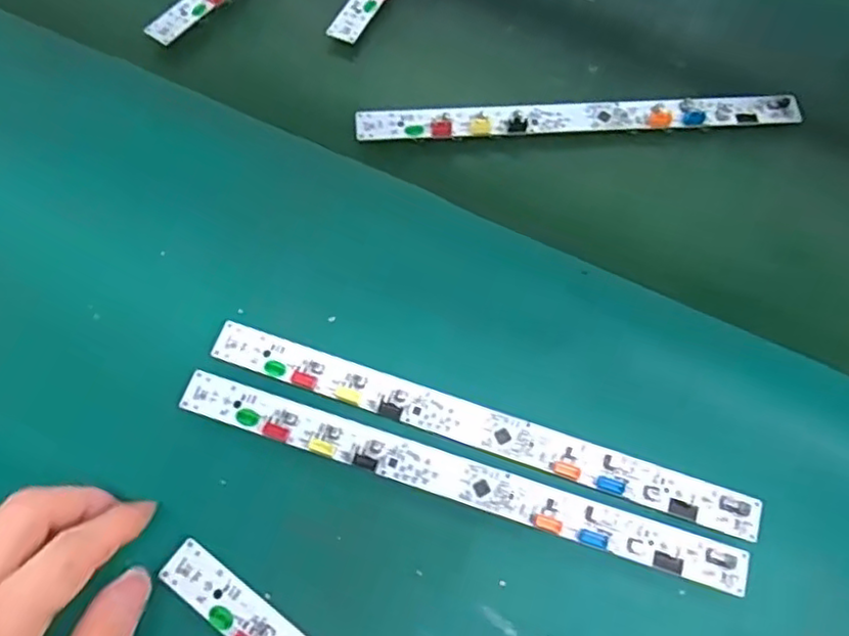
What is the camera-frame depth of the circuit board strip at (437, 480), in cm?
33.4
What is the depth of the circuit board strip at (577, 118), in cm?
43.2
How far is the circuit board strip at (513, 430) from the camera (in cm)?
34.3
